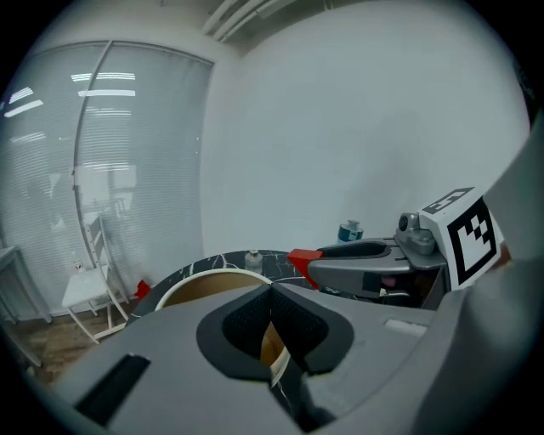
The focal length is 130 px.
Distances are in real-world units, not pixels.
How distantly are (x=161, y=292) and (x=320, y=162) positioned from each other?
0.86 meters

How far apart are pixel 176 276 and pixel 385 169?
3.124ft

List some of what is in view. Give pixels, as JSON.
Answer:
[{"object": "red block", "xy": [303, 257]}]

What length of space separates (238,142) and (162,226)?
0.96 metres

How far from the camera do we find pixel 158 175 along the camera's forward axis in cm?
81.9

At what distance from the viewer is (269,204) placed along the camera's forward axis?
829mm

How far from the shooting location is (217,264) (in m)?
0.50

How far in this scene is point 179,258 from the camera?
1093mm

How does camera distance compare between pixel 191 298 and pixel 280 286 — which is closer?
pixel 280 286

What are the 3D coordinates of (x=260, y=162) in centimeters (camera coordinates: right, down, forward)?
(-7.2, -37.5, 82.0)

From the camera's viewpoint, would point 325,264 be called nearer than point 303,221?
Yes

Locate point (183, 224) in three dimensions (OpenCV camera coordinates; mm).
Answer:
(-823, 59, 1065)

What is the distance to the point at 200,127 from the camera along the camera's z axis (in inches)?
37.06

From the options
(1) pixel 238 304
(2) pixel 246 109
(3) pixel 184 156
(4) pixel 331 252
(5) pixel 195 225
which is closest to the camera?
(1) pixel 238 304

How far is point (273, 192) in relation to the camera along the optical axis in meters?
0.80

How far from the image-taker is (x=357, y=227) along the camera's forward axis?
0.32 meters

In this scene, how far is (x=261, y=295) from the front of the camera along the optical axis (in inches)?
3.43

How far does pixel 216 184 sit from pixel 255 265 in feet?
3.09
